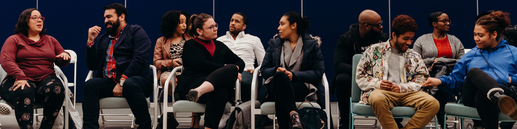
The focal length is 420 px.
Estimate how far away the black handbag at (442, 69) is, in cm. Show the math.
Edge pixels: (429, 66), (454, 65)
True size ≈ 21.5 cm
Size in the image = √((454 − 429)² + (66 − 65)²) = 25 px
Distance = focal length × true size ÷ size in the image = 420 × 21.5 ÷ 25 = 361.2 cm
